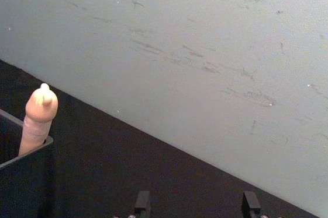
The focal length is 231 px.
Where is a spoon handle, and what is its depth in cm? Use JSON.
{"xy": [40, 117], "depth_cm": 14.1}
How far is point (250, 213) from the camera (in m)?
0.147
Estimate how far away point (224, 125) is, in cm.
41.8
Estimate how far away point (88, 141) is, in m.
0.381
